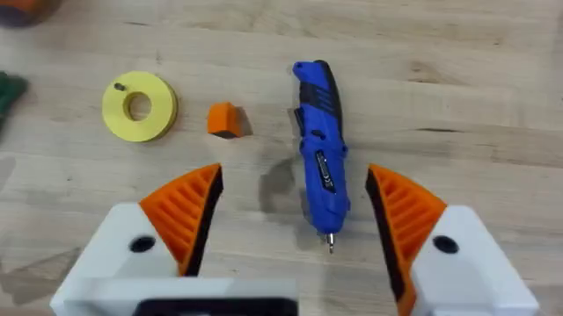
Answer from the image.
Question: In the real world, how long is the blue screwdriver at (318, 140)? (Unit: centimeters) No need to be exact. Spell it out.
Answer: twenty-one centimetres

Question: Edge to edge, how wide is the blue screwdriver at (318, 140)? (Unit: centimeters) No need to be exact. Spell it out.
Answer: five centimetres

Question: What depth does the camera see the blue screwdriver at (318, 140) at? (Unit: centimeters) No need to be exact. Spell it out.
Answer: thirty-seven centimetres

